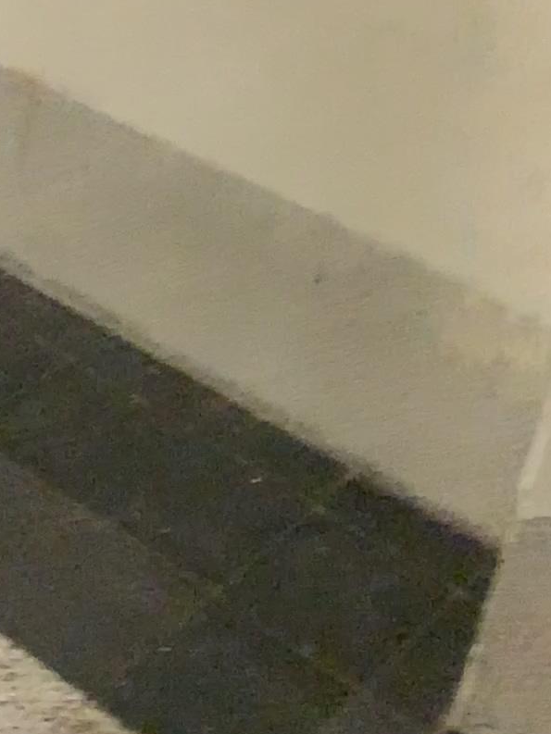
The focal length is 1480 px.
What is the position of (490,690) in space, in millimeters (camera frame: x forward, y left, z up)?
(1481, -215, -326)

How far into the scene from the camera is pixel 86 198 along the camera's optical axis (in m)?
1.91

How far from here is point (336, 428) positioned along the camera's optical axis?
5.98 ft

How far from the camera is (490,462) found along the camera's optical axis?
66.6 inches

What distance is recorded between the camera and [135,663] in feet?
5.04

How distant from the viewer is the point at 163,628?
1.58m

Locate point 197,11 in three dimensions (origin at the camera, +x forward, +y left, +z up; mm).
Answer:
(1675, 88, 404)

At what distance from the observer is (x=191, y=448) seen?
182cm

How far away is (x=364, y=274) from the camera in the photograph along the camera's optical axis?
1683 millimetres

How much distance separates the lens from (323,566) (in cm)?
169

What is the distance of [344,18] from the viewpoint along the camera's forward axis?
1.56m
